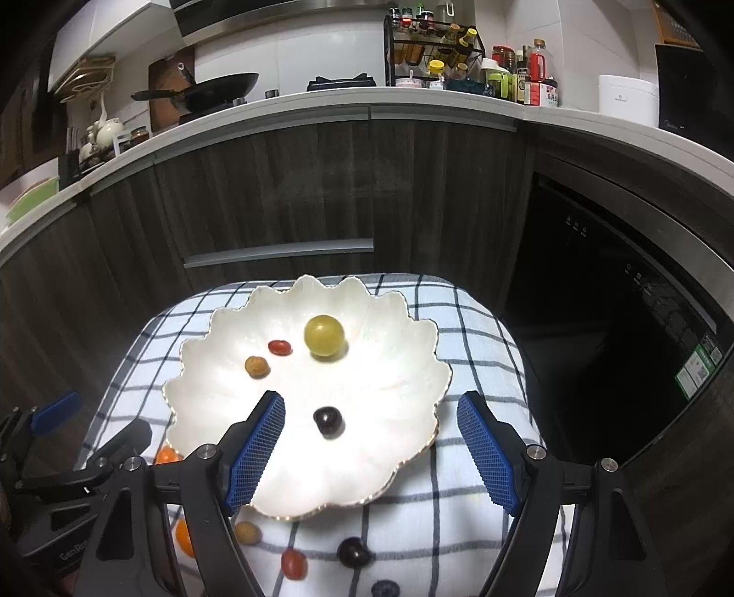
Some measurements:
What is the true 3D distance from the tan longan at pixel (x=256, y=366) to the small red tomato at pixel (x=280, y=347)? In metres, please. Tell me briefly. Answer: Straight line: 0.041 m.
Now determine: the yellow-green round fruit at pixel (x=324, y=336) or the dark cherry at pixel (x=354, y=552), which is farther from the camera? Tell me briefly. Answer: That's the yellow-green round fruit.
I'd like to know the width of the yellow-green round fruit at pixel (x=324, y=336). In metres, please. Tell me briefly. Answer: Best guess: 0.046 m.
